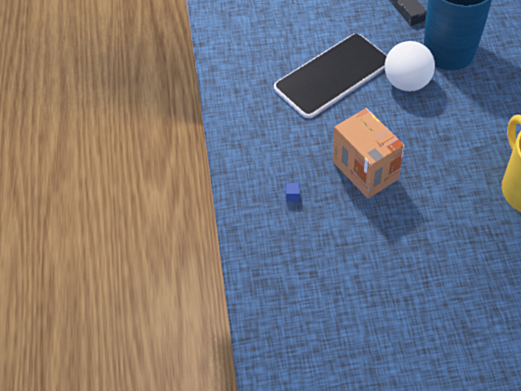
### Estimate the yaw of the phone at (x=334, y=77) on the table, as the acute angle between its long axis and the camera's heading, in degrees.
55

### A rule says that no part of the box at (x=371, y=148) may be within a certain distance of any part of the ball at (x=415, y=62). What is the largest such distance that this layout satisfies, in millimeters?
91

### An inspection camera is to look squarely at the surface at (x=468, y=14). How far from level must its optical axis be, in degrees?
1

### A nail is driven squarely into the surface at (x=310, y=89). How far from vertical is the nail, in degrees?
0

